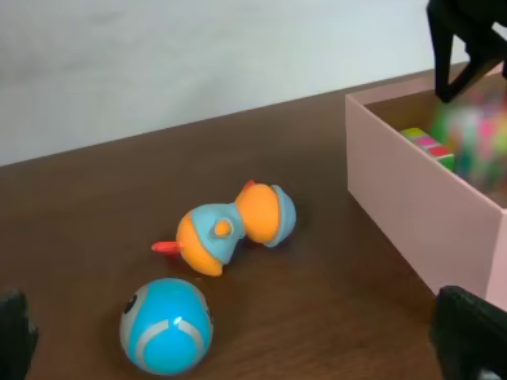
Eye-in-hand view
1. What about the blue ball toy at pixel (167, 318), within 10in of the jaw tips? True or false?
True
